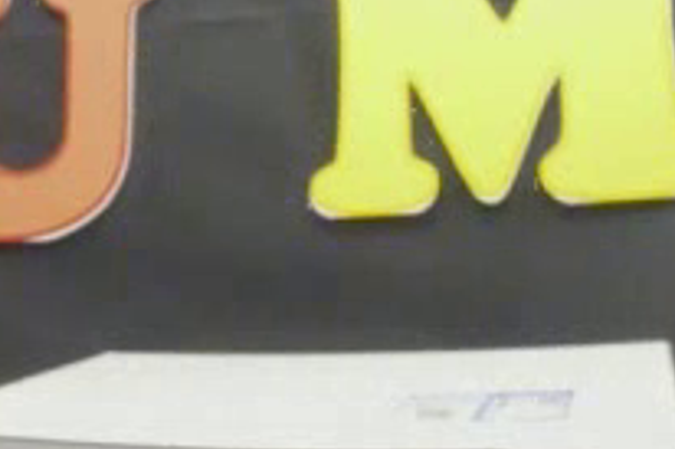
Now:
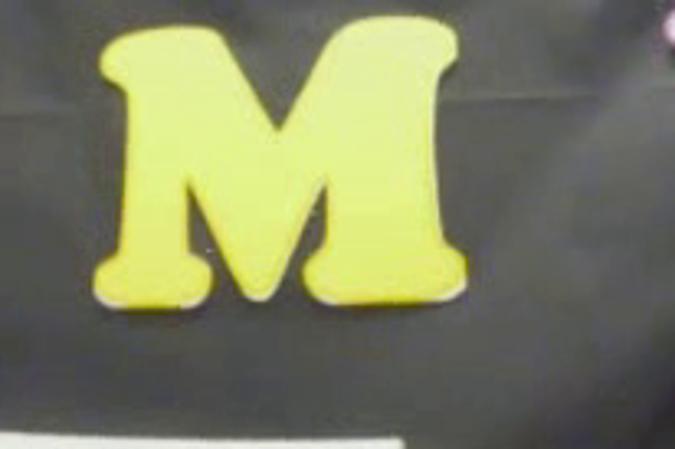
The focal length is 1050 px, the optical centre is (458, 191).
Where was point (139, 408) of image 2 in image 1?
[365, 322]
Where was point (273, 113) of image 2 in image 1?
[497, 3]
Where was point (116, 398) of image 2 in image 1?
[338, 313]
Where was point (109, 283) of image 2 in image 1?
[327, 192]
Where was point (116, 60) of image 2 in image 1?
out of view
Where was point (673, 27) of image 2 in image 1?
out of view
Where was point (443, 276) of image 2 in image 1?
out of view
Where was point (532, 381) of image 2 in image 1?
out of view
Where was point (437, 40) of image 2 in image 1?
out of view
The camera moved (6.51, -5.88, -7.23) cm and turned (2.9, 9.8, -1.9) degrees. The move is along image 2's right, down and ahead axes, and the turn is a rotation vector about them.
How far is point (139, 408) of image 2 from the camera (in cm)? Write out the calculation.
In image 1: (365, 322)
Lens distortion: too large to triangulate
Depth by eye ~ 97.2 cm
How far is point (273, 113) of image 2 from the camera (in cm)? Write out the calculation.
In image 1: (497, 3)
Lens distortion: too large to triangulate
Depth by eye ~ 101.8 cm
